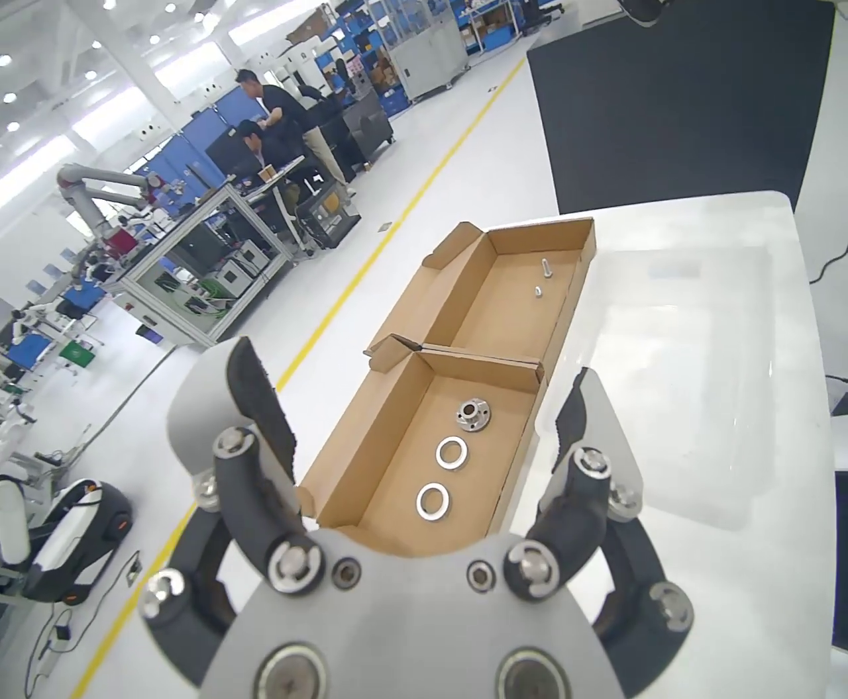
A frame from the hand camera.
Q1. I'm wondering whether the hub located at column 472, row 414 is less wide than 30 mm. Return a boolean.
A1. false

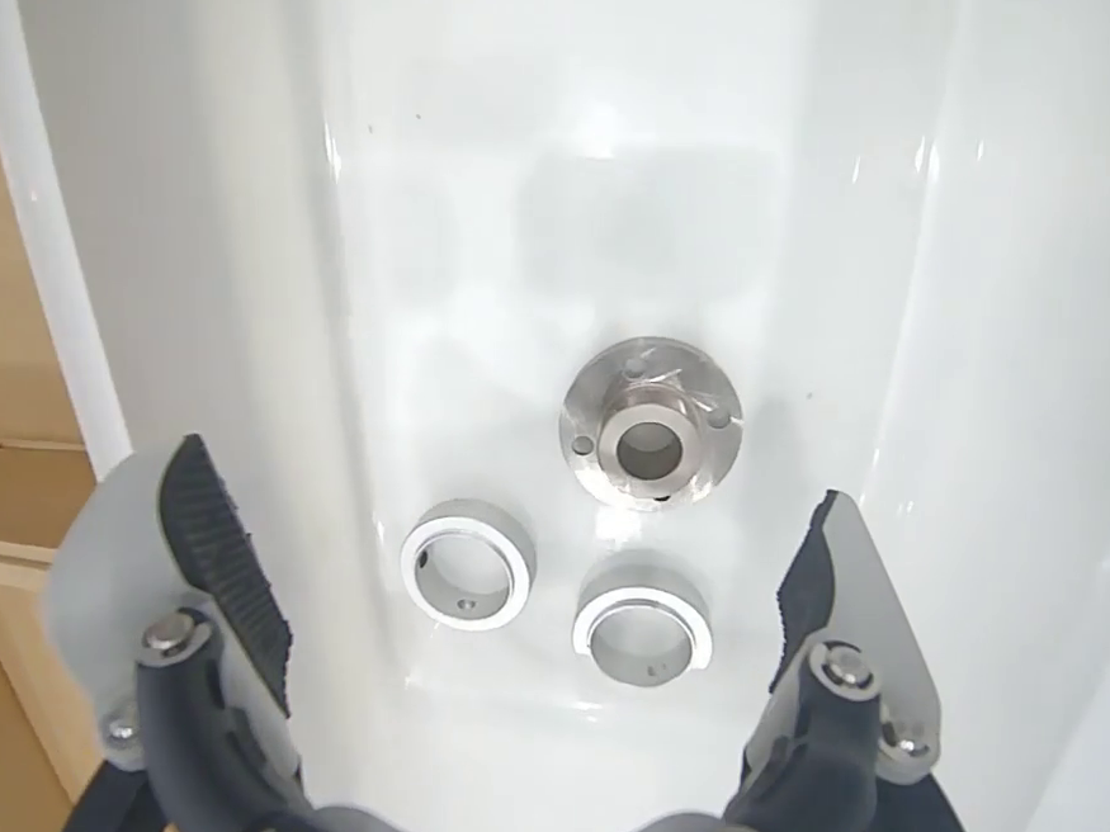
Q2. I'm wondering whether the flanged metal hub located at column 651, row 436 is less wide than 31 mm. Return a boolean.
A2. false

